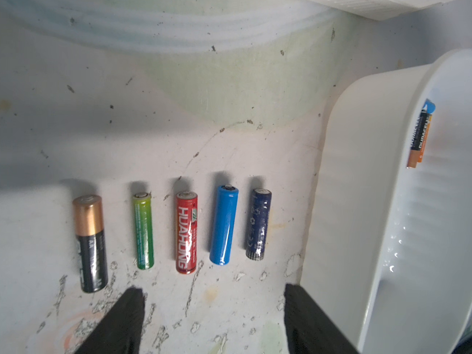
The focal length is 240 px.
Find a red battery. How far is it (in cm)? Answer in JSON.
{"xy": [186, 199], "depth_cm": 14.4}
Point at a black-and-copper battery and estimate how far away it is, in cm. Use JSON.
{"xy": [87, 203], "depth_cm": 12.3}
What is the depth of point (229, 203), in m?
0.156
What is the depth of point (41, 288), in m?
0.132
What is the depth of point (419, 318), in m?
0.241
